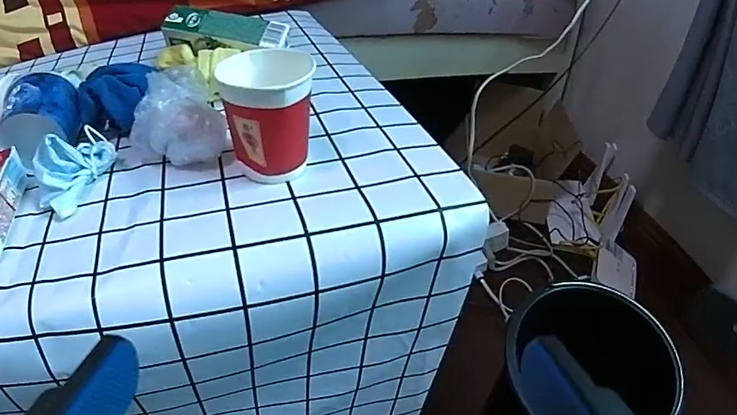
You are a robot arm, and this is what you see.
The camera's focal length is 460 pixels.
**Question:** To move the view from the red paper cup over to the pale blue face mask, should the camera pan left or right?
**Answer:** Left

**Question:** A cursor meant for the red paper cup was placed on the pale blue face mask by mistake. Which direction, as seen in this photo, corrects it: left or right?
**Answer:** Right

**Question:** In a list sorted by decreasing x-coordinate, would an object exactly at the image centre come before or after the green box near (226, 29)?
**Answer:** Before

